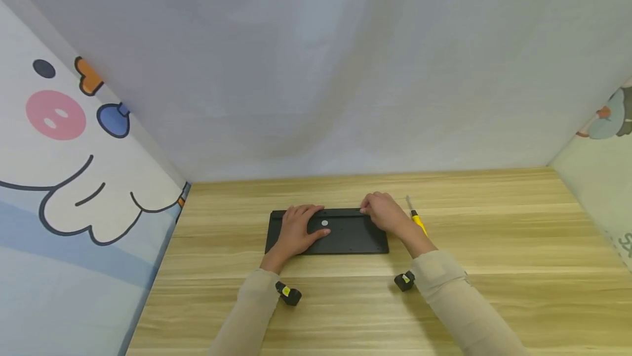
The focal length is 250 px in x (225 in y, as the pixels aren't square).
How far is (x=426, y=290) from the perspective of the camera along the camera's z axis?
0.421m

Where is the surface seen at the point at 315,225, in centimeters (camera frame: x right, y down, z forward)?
(-1.2, 12.7, 62.2)

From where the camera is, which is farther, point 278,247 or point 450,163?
point 450,163

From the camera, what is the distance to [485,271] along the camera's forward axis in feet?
1.723

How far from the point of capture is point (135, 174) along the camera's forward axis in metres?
0.559

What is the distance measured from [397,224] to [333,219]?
0.169 metres

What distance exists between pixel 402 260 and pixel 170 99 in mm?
639

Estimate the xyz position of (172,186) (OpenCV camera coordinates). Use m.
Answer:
(-0.390, 0.021, 0.665)

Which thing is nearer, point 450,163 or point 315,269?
point 315,269

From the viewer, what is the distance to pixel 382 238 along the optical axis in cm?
58.5

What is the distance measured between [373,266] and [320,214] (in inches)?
7.00

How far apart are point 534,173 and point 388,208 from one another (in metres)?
0.452

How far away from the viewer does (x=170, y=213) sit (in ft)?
2.167

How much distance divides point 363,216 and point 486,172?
362mm

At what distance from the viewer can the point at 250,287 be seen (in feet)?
1.422

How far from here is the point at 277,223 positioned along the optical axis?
0.627m

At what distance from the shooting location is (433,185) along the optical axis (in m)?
0.662

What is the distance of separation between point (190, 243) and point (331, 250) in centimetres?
34.8

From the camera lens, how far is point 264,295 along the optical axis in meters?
0.429

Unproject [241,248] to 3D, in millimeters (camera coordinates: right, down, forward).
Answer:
(-188, 185, 601)

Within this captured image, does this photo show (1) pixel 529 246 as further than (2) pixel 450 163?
No
